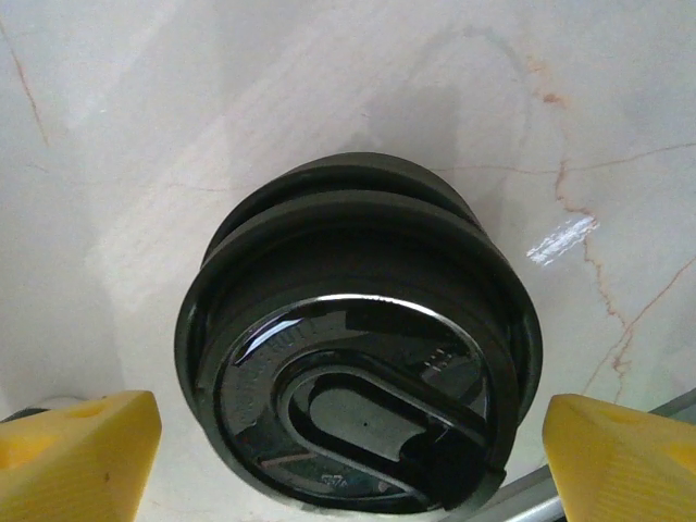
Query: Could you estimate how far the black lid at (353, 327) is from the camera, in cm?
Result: 8 centimeters.
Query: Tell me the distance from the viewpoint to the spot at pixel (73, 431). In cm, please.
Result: Its depth is about 7 centimeters.
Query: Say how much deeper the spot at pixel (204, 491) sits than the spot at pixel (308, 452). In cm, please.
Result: Depth difference is 9 centimeters.
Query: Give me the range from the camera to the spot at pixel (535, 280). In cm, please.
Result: Depth: 14 centimeters.
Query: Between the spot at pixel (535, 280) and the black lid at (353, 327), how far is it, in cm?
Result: The distance is about 9 centimeters.
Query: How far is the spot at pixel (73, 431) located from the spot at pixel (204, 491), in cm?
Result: About 14 centimeters.
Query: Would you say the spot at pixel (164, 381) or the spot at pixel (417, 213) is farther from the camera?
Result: My answer is the spot at pixel (164, 381).
